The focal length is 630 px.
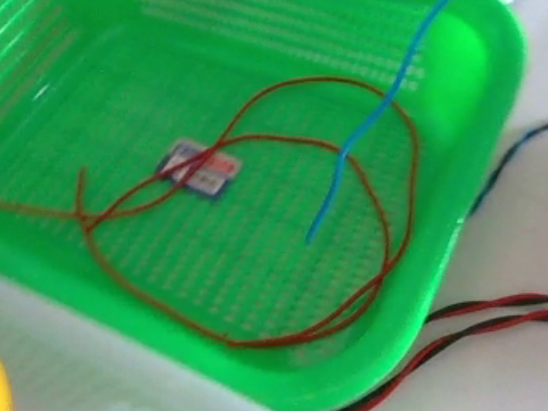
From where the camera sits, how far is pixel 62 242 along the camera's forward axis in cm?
41.7

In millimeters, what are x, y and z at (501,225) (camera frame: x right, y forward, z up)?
(137, 375, -12)

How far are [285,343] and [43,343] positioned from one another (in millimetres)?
131

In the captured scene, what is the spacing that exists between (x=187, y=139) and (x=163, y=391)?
0.221m

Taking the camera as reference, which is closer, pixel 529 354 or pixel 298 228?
pixel 529 354

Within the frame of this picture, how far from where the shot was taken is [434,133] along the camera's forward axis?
0.410 m

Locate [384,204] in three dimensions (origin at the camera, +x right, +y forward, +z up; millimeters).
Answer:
(69, 392, 1)

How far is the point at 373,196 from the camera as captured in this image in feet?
1.281

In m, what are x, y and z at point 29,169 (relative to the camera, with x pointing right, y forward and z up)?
(-0.177, 0.457, 0.027)

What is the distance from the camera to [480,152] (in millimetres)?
294

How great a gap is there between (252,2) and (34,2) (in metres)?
0.169

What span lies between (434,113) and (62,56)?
295mm

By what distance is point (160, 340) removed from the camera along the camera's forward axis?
0.274 metres

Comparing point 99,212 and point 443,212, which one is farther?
point 99,212

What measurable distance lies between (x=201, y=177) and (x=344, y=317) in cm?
13.7

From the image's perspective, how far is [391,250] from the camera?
0.376 m

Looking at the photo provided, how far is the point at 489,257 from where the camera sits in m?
0.366

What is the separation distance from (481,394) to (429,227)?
0.358ft

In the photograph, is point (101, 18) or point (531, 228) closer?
point (531, 228)

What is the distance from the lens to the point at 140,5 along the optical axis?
19.47 inches

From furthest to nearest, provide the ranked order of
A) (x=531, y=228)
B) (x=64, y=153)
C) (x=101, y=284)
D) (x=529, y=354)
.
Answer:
(x=64, y=153)
(x=101, y=284)
(x=531, y=228)
(x=529, y=354)

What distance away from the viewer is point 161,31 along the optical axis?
0.498 meters

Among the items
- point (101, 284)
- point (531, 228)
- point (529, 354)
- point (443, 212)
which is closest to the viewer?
point (443, 212)
